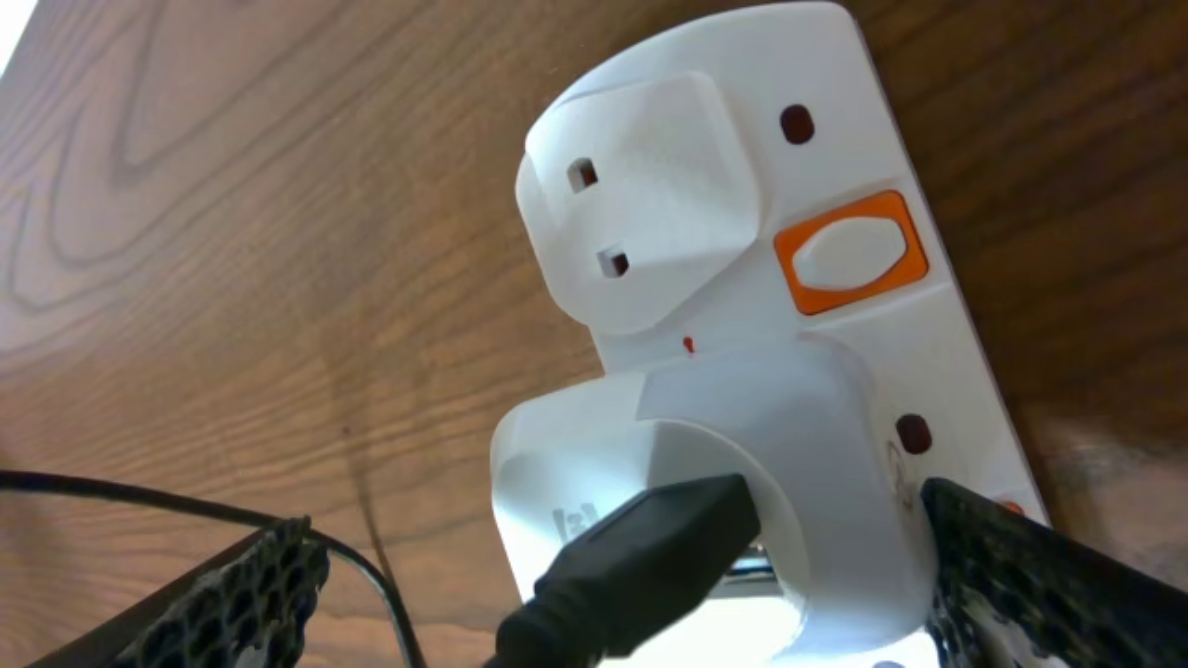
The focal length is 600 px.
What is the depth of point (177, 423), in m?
0.289
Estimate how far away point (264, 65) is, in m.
0.209
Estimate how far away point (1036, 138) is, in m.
0.103
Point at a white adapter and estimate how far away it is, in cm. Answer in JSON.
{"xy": [728, 219], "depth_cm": 10.4}
